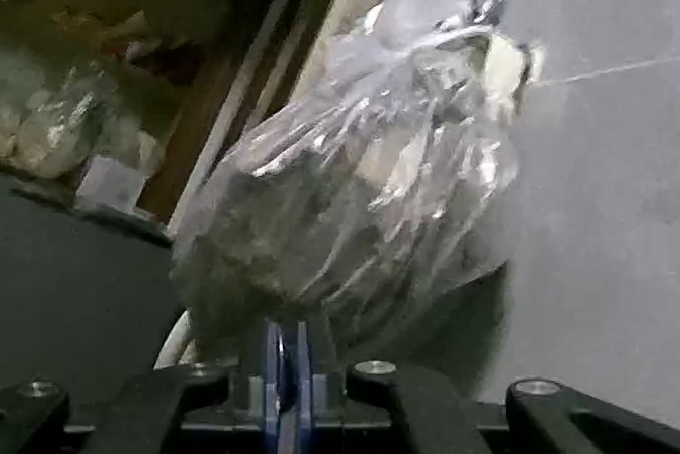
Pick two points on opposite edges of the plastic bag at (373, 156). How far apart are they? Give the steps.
True size ≈ 16.0 cm
Opposite edges: (303, 95), (467, 239)
Size in pixels = sqrt((467 - 303)^2 + (239 - 95)^2) = 218 px
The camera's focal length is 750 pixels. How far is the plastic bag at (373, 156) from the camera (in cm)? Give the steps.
Distance from the camera = focal length * true size / size in pixels = 750 * 16.0 / 218 = 55.0 cm
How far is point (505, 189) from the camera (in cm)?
53.3
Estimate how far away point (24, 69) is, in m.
1.928
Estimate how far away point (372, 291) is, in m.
0.507
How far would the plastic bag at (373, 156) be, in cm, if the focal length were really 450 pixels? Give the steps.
Distance from the camera = focal length * true size / size in pixels = 450 * 16.0 / 218 = 33.0 cm
